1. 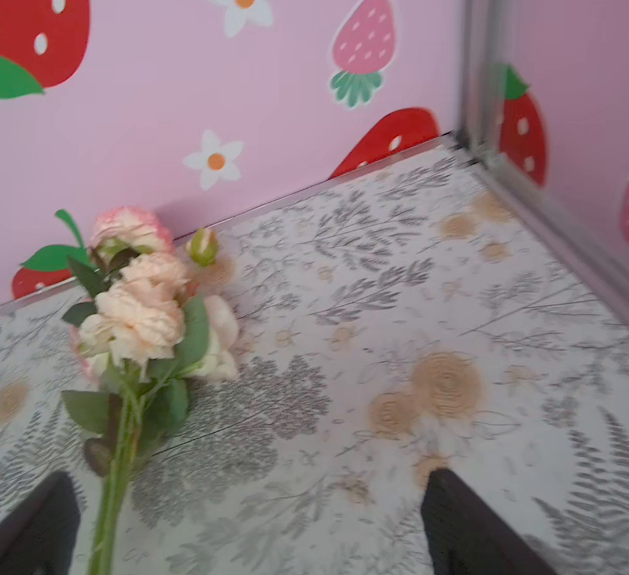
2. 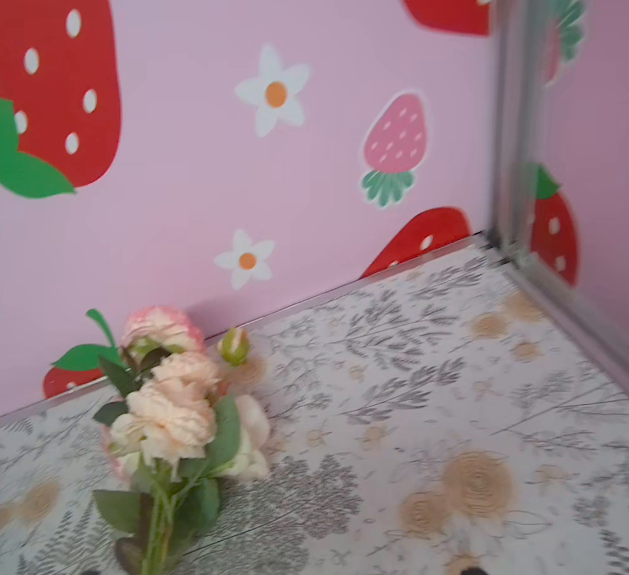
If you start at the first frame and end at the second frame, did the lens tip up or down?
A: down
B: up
B: up
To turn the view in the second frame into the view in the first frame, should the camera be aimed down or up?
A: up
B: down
B: down
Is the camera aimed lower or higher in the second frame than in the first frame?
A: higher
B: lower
A: higher
